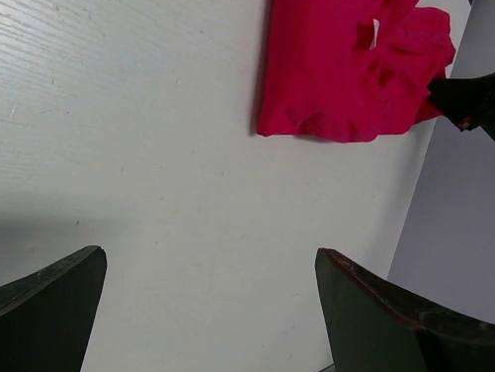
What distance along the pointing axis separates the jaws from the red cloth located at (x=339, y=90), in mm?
234 millimetres

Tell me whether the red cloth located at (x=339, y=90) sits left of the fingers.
no

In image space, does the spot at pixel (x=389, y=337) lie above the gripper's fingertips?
no

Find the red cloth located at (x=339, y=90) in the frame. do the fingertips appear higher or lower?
lower

